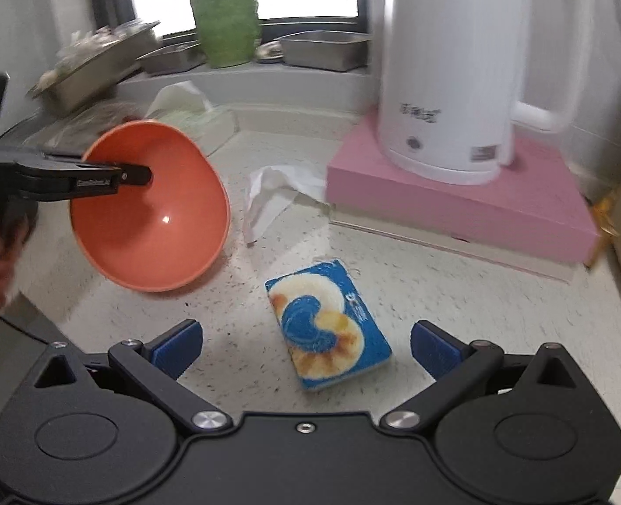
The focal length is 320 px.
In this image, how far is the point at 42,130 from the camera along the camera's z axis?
0.475 m

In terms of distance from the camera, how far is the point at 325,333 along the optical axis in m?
0.246

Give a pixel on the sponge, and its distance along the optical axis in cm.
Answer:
[327, 325], 25.1 cm

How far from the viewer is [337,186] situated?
12.10 inches

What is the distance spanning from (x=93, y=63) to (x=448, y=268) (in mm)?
727

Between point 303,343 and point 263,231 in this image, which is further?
point 263,231

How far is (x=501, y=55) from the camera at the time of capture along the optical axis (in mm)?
193

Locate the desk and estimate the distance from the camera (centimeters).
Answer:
(415, 286), 28.5 centimeters

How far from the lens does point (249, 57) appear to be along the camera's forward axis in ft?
1.629

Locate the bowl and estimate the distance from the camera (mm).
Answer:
(150, 207), 283 mm

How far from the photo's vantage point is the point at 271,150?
0.473 metres

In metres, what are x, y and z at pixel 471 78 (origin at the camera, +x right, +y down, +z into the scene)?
(0.129, -0.138, 0.212)

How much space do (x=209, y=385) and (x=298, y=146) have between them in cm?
36.4

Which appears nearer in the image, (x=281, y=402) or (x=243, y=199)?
(x=281, y=402)

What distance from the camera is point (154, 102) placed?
0.421 m

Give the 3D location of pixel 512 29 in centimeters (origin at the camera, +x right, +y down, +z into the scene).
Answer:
(16.3, -17.7, 17.7)

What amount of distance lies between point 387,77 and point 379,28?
14.6 cm

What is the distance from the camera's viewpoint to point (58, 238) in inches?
14.33

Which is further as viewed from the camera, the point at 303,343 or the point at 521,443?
the point at 303,343

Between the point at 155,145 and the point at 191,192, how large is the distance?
0.189 ft
